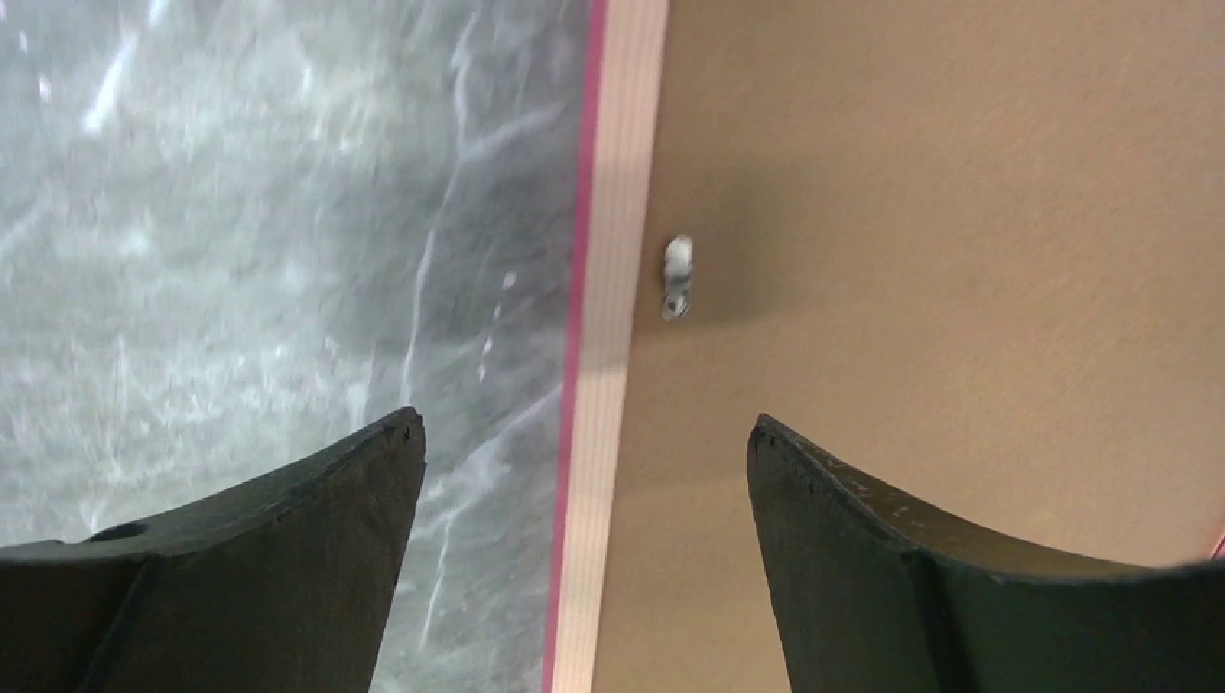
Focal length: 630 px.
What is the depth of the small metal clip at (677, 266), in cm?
18.7
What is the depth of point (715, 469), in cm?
21.2
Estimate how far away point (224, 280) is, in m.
0.160
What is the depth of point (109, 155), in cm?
14.4
